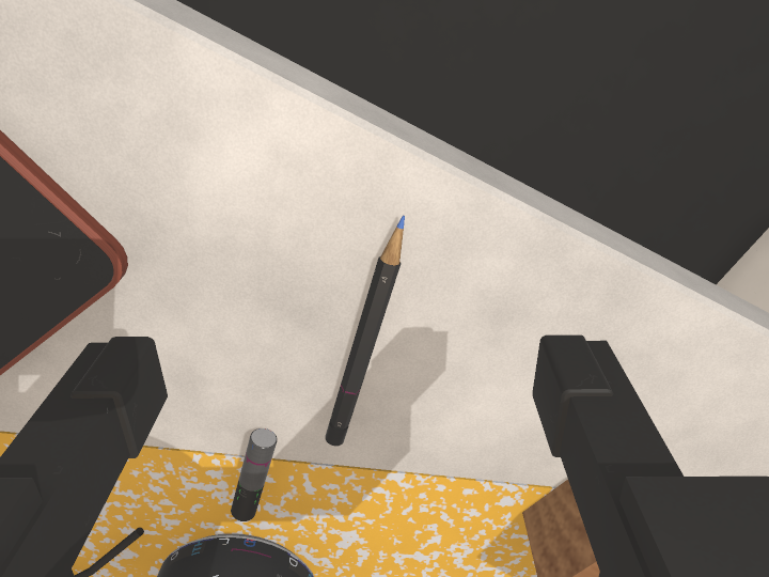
Along the tool axis, the surface at column 142, row 61 sits beyond the tool tip by 6.1 centimeters.
In the gripper frame, the vertical correction needed to align with the block at pixel column 559, row 536 is 11.2 centimeters down.
Comparing the battery at pixel column 253, row 473 with the pencil at pixel column 365, row 337, the fingertips are nearer to the pencil.
In this image, the surface at column 142, row 61 sits on the gripper's left.
The left-right offset of the block at pixel column 559, row 536 with respect to the end effector is 7.7 centimeters right.
